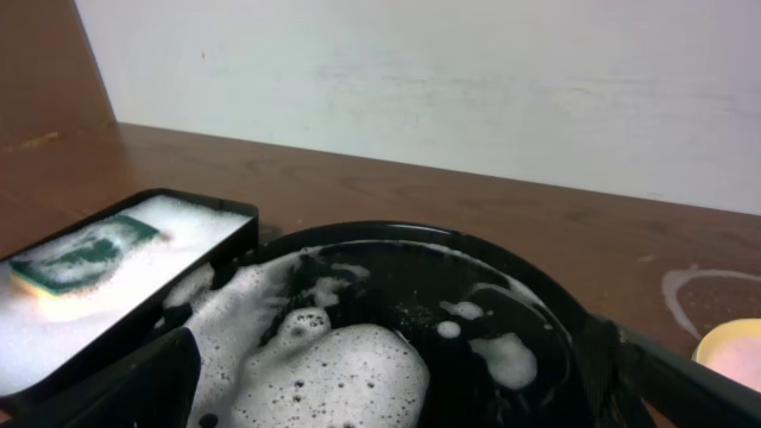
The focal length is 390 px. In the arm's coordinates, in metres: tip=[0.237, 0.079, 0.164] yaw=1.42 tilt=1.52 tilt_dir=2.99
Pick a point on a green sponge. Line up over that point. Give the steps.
Green sponge: at (69, 263)
Spot straight below the gripper: below the image
Offset right in the image ≈ -0.294 m
Offset up in the image ≈ 0.228 m
Image right, in the arm's axes = (cos(yaw), sin(yaw)) = (cos(1.42), sin(1.42)) = (0.150, 0.989)
Image up, in the arm's axes = (-sin(yaw), cos(yaw)) = (-0.989, 0.150)
Move = offset right × image right + offset up × image up = -0.294 × (0.150, 0.989) + 0.228 × (-0.989, 0.150) = (-0.270, -0.257) m
New position = tip + move = (0.237, 0.079) + (-0.270, -0.257) = (-0.033, -0.178) m
Length of the move = √((-0.270)² + (-0.257)²) = 0.373 m
Lined up to begin with (within 0.02 m)? 0.373 ≥ 0.02, so no
